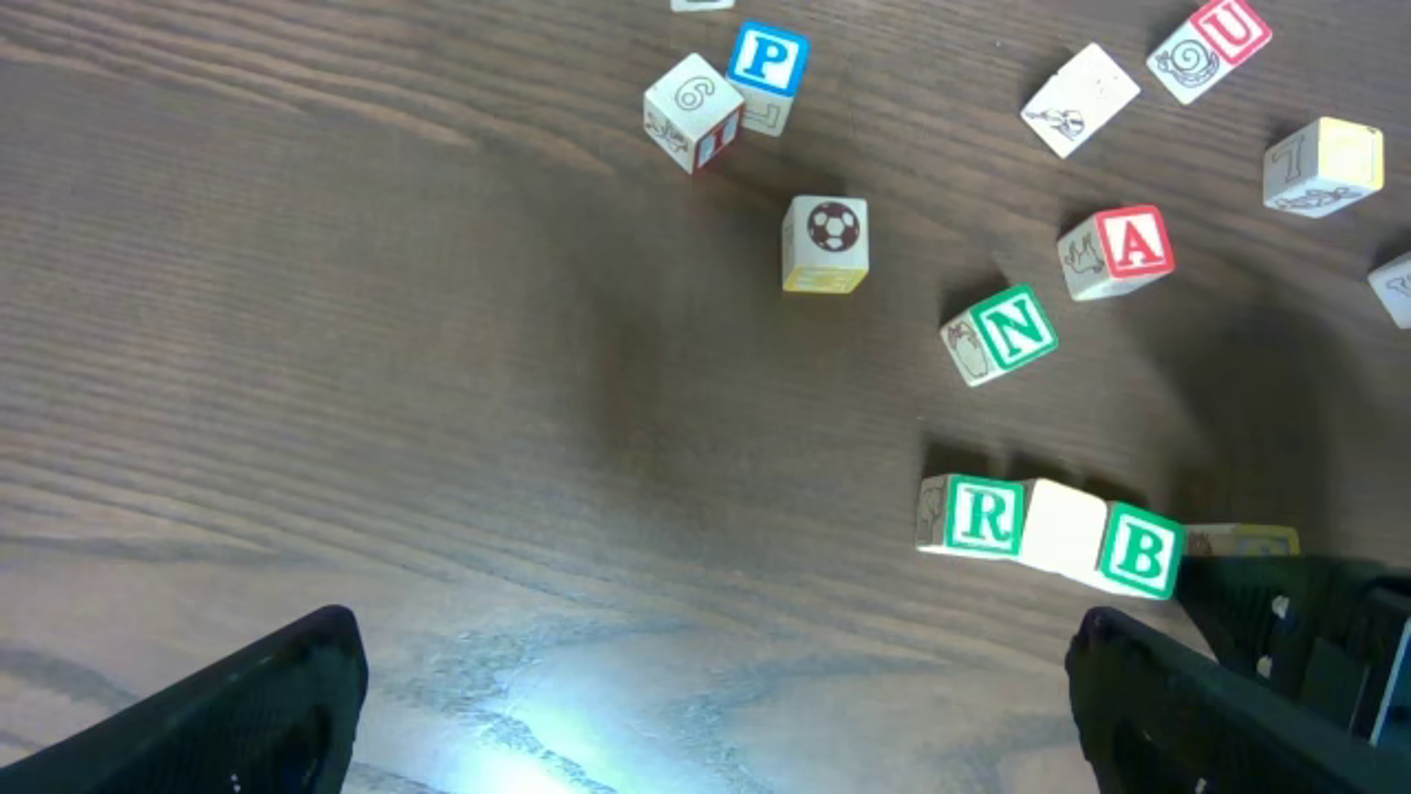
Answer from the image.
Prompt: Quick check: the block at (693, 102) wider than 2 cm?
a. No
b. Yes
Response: b. Yes

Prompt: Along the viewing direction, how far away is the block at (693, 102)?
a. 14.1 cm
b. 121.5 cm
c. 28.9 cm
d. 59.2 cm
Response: c. 28.9 cm

